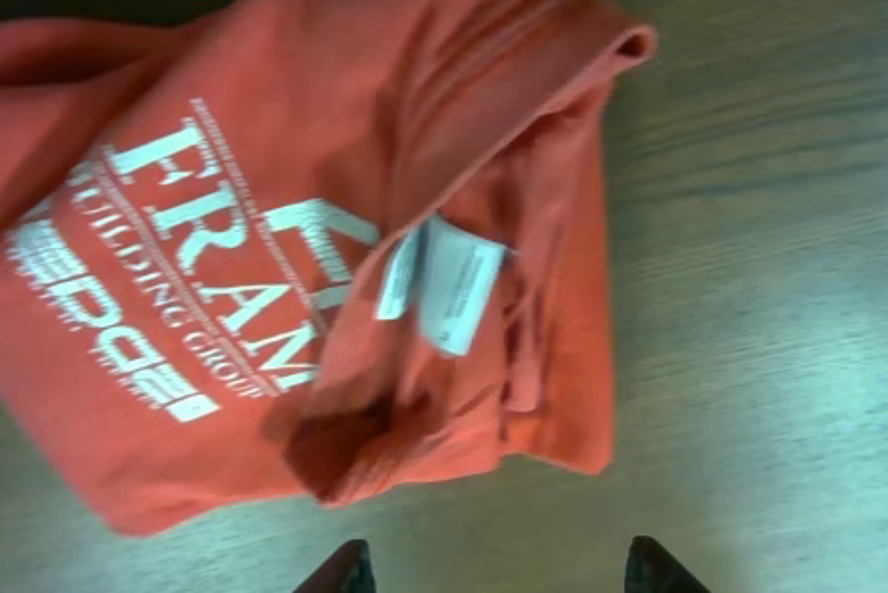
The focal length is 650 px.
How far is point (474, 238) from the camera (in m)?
0.174
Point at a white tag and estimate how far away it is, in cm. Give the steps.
Position in the image: (460, 256)
Edges: (430, 340), (467, 233)
Apparent size = sqrt((467 - 430)**2 + (340 - 233)**2) = 113 px
Physical size ~ 3.3 cm
Distance = focal length * physical size / apparent size = 650 * 3.3 / 113 = 19.0 cm
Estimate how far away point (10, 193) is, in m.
0.181
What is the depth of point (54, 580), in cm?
30.8
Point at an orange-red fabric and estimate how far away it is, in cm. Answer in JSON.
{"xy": [157, 187], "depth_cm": 17.1}
